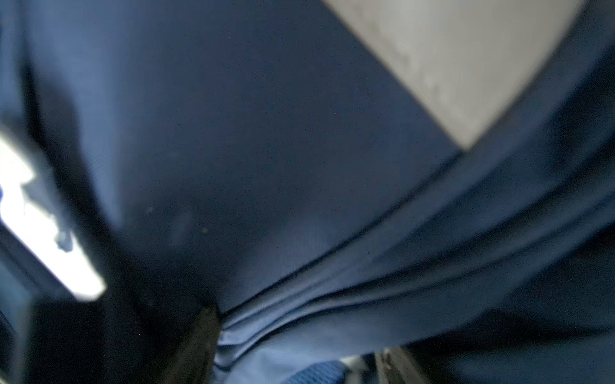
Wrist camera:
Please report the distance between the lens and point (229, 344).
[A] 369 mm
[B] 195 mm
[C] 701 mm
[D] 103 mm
[D]
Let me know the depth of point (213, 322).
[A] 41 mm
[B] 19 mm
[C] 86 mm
[C]
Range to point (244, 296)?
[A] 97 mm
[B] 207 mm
[A]
